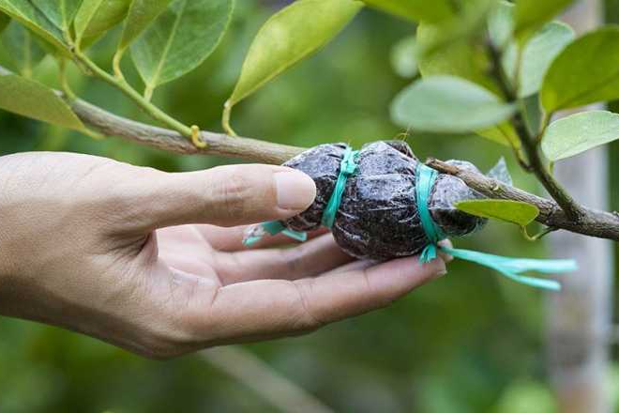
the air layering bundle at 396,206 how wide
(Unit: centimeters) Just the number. 3.9
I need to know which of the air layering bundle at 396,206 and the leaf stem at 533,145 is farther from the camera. air layering bundle
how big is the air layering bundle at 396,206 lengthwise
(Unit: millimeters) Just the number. 103
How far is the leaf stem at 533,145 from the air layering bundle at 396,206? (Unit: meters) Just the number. 0.090
